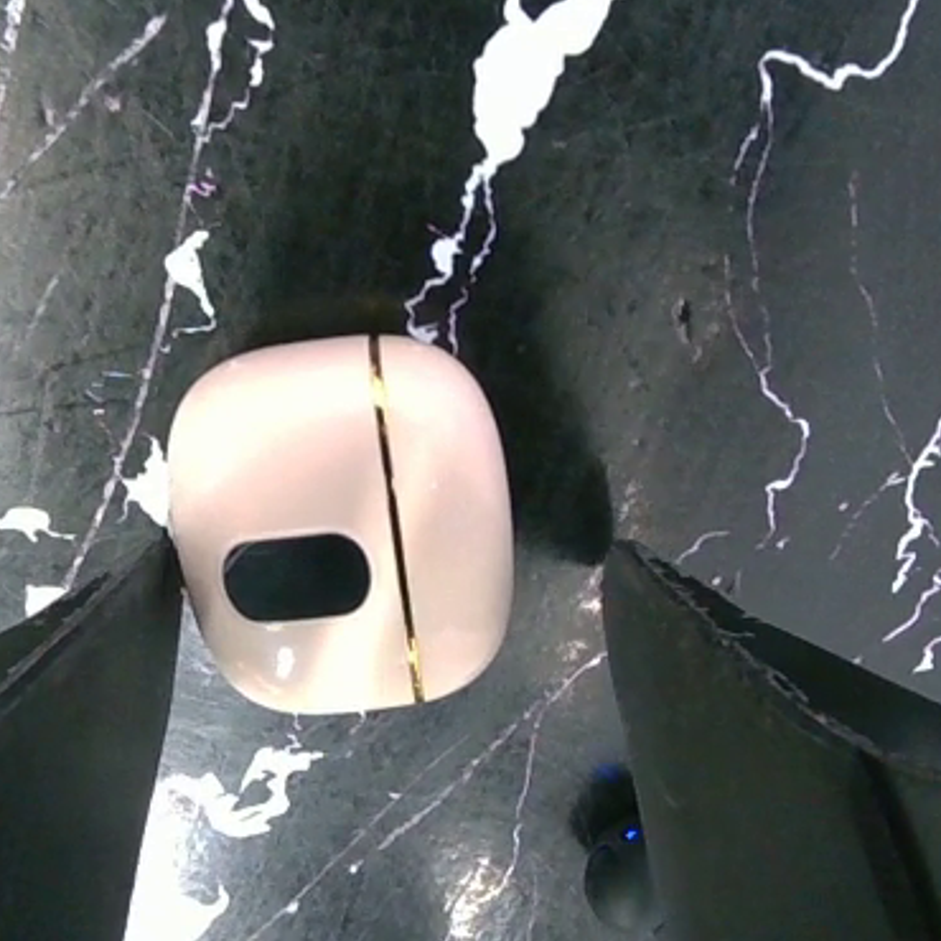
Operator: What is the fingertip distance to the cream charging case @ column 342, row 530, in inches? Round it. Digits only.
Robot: 1
